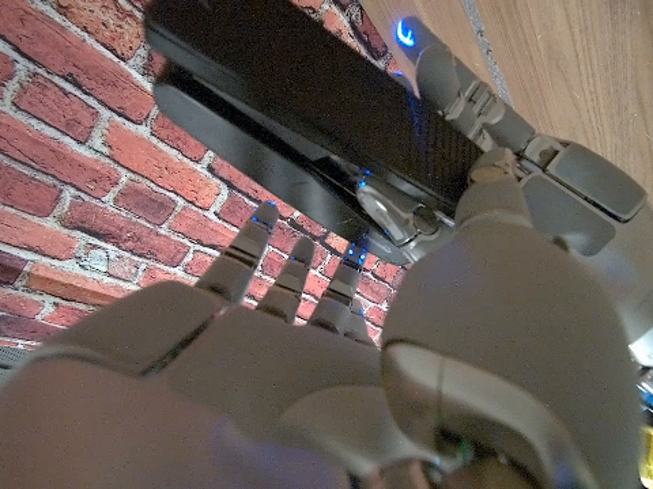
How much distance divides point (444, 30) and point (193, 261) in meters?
0.573

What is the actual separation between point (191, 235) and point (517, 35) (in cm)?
58.4

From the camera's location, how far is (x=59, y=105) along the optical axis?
0.457m

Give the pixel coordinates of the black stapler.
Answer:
[299, 101]

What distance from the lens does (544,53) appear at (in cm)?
28.0

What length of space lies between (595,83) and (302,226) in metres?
0.531

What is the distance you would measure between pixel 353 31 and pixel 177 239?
1.571 feet

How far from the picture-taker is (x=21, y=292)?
560mm

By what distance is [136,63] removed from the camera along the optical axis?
0.461m

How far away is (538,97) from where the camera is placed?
33.3 cm

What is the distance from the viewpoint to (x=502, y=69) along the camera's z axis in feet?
1.146

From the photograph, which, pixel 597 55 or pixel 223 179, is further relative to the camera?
pixel 223 179

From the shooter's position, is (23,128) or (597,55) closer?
(597,55)

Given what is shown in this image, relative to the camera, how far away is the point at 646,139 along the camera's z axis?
258 millimetres

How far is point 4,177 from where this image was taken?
0.478 metres

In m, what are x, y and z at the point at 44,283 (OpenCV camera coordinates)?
(-0.496, 0.064, 0.570)

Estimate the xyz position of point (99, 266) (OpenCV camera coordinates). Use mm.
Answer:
(-416, 39, 590)

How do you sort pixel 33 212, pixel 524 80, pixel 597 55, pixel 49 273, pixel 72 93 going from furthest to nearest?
pixel 49 273 → pixel 33 212 → pixel 72 93 → pixel 524 80 → pixel 597 55
